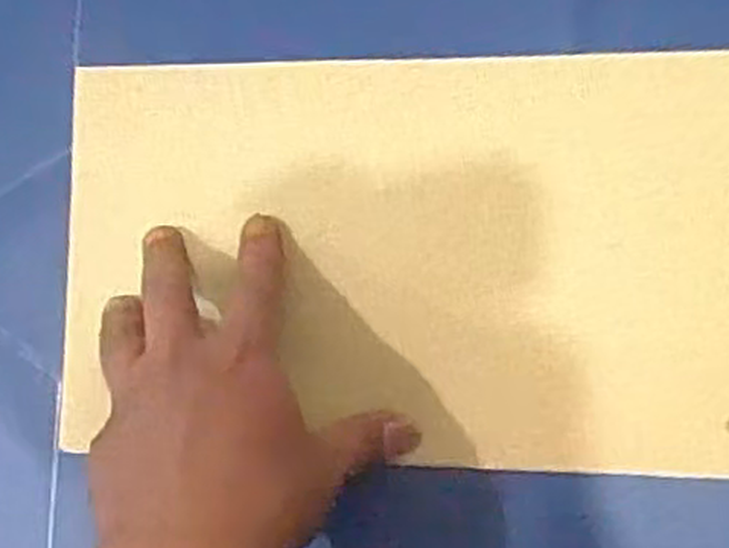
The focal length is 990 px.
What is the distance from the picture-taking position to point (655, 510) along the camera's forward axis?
1.297 feet

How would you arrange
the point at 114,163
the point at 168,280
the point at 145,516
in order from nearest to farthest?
the point at 145,516, the point at 168,280, the point at 114,163

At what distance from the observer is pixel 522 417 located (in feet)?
1.32

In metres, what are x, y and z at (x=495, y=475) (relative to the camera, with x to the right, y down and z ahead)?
(0.053, 0.082, 0.400)

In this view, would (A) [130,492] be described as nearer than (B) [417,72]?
Yes

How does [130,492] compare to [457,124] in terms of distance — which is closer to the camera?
[130,492]

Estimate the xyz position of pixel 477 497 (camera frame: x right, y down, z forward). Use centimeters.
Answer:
(4.6, 9.1, 40.0)

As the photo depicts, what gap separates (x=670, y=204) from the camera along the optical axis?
1.344 ft

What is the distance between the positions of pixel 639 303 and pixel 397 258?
0.10 meters

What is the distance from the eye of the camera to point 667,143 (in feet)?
1.35

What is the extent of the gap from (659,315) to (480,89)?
0.12m

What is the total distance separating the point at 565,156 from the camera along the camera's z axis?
1.363 ft

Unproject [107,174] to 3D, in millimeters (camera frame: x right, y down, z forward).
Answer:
(-114, -44, 440)

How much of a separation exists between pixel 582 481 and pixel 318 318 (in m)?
0.13

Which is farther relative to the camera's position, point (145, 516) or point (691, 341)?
point (691, 341)

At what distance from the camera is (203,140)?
1.437 ft

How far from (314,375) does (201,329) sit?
57mm

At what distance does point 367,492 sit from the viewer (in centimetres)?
40.3

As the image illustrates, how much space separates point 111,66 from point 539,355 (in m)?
0.22

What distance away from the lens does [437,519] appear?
0.40m

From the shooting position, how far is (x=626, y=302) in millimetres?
407

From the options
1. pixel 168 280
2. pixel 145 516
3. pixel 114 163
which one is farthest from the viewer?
pixel 114 163

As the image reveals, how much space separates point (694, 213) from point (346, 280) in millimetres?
144
